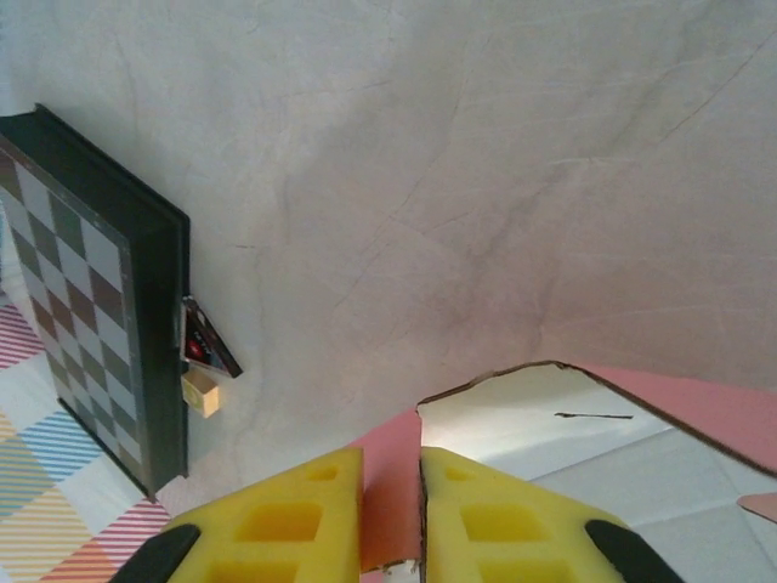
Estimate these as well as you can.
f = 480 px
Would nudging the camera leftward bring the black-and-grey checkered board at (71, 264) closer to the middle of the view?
yes

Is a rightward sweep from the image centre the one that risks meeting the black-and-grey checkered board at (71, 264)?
no

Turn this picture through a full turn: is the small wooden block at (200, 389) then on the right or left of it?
left

